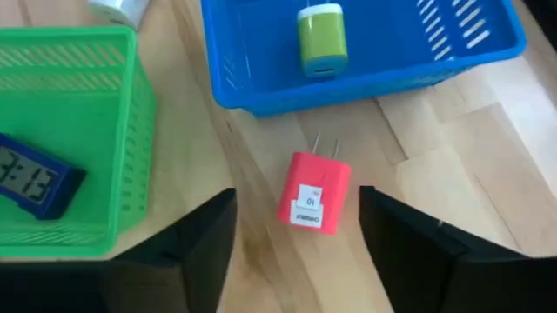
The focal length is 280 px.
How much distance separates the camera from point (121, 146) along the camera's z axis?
136mm

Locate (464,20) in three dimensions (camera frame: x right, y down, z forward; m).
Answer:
(0.108, -0.077, 0.162)

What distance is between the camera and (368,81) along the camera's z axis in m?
0.136

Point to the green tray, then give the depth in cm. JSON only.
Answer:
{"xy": [78, 138], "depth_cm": 19.3}

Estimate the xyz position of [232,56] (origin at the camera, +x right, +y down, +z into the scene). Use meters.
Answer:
(-0.027, -0.059, 0.173)

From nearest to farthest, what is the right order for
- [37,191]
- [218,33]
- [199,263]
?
[199,263]
[218,33]
[37,191]

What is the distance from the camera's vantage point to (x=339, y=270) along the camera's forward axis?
175mm

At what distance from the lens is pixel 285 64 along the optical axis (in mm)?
198

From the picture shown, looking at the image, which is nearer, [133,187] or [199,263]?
[199,263]

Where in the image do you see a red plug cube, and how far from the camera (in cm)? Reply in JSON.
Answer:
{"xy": [315, 193], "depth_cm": 15.2}

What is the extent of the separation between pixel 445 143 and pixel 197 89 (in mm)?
173

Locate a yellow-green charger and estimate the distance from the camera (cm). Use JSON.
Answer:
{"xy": [321, 39], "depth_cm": 16.8}

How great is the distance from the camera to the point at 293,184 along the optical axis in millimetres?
154

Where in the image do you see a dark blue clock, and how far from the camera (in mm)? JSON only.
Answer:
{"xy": [36, 181], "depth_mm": 176}

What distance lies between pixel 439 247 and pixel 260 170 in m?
0.135

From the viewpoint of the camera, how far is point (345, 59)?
175mm

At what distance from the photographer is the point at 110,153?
0.627 ft

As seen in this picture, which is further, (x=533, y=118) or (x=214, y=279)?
(x=533, y=118)

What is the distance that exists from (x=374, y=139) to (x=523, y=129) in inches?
3.92

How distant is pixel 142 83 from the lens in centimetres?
16.4

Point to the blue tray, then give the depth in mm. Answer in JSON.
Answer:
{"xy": [365, 60], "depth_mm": 197}

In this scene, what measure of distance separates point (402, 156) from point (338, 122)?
0.156ft
